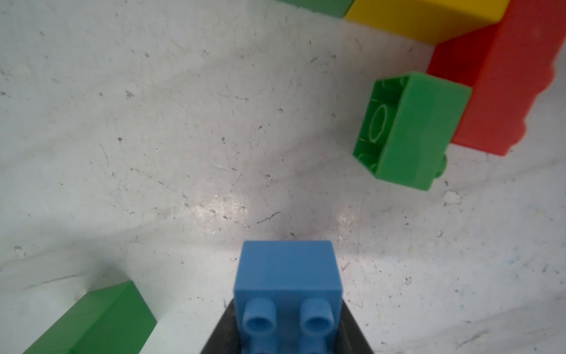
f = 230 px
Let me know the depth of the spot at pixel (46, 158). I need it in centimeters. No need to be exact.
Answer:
11 centimeters
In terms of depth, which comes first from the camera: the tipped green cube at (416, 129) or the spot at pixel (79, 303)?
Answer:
the tipped green cube at (416, 129)
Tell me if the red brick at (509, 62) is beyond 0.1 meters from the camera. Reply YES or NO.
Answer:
NO
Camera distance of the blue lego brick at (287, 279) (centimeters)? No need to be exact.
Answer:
7 centimeters
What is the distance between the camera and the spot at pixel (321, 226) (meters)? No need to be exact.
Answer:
0.12 meters
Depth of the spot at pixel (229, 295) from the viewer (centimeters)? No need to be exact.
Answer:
13 centimeters
